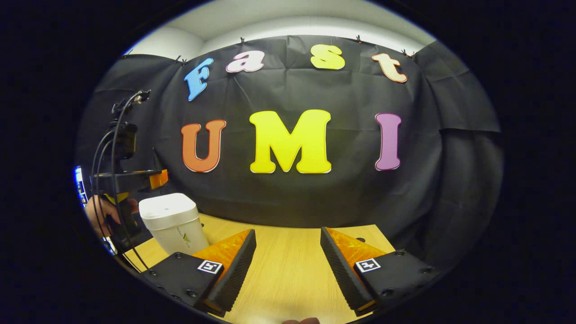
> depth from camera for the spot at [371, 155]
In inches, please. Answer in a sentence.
From the lens, the spot at [371, 155] is about 23.1 inches away.
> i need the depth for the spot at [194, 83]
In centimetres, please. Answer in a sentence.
The estimated depth of the spot at [194, 83] from the camera is 63.3 centimetres.
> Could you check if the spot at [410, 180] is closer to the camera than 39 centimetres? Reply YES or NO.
NO
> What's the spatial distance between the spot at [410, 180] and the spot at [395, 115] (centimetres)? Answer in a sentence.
The straight-line distance between the spot at [410, 180] and the spot at [395, 115] is 40.2 centimetres.
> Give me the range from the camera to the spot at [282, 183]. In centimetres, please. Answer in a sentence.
The camera sees the spot at [282, 183] at a depth of 66.8 centimetres.
